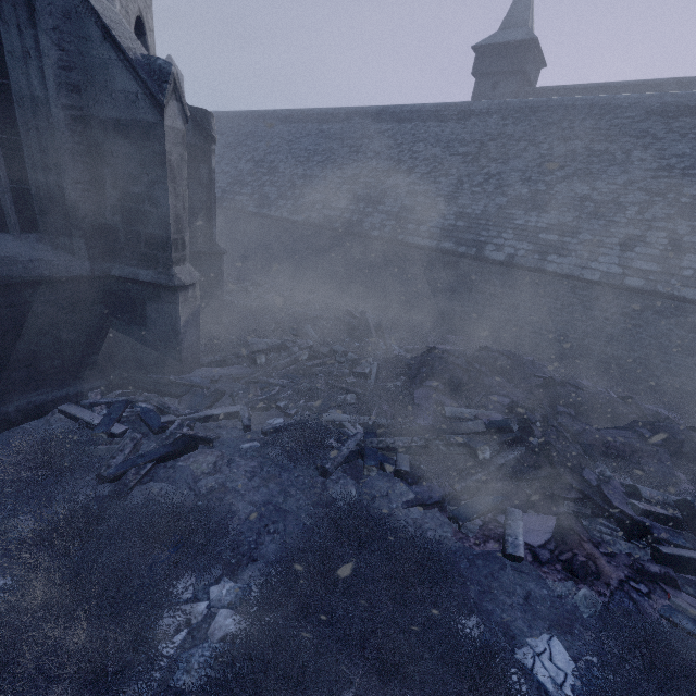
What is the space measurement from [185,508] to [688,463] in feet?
26.7

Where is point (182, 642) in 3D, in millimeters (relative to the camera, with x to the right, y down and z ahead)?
(-1426, 2529, 2992)

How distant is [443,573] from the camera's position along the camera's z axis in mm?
4023

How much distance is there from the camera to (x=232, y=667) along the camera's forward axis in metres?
2.82

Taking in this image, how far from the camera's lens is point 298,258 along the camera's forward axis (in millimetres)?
16812

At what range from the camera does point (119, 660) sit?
2857 mm

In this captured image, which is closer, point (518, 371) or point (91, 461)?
point (91, 461)

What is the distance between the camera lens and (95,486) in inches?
182

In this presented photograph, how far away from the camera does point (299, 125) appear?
21.7m

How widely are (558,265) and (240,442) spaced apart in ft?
33.5

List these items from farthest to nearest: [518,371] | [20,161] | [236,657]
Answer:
[518,371] > [20,161] > [236,657]

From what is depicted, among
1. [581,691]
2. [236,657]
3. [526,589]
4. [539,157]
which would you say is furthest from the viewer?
[539,157]

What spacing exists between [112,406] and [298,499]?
3.70m

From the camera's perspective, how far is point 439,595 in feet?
12.0

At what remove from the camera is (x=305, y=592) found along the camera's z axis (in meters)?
3.50

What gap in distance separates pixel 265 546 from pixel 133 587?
1.36 metres

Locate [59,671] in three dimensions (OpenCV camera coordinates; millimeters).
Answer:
(-2201, 2466, 2652)

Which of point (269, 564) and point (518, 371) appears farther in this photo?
point (518, 371)

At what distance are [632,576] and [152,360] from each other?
7847 mm

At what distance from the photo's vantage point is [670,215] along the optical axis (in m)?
10.1

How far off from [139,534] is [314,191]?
53.2ft

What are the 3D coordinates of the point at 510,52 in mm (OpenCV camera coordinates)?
(11227, -20389, 24031)
